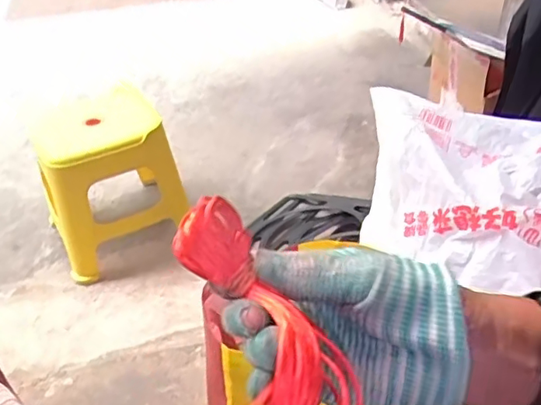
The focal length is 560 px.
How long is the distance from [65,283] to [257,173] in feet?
1.662

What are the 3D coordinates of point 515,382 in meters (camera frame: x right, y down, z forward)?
(0.129, 0.095, 0.294)

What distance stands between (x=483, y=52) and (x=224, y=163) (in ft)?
2.187

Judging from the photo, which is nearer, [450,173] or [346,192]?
[450,173]

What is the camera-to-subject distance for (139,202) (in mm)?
1393

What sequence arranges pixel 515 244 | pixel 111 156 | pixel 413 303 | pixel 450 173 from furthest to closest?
pixel 111 156
pixel 450 173
pixel 515 244
pixel 413 303

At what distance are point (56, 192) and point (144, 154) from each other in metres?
0.182

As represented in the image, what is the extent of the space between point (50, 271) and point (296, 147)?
2.056 feet

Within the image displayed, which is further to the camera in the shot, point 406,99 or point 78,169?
point 78,169

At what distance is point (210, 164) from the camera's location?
147.7 centimetres

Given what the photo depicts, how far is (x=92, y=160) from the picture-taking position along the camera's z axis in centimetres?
104.0

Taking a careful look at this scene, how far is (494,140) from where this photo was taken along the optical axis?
857 mm

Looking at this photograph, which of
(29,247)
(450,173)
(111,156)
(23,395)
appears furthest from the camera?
(29,247)

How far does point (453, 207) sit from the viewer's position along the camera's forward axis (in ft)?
2.456

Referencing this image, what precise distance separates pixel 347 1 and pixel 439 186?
1.691m

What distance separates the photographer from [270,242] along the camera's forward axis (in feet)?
3.977

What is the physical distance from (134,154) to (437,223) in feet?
1.889

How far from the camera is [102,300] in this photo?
3.533ft

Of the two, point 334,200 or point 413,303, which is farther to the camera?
point 334,200

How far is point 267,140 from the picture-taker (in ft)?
4.869

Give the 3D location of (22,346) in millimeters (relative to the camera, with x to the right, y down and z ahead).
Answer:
(-446, 259, 1006)

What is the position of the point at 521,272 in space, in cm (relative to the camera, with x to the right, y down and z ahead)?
(31.8, 8.9, 71.0)

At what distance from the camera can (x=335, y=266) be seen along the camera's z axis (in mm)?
283
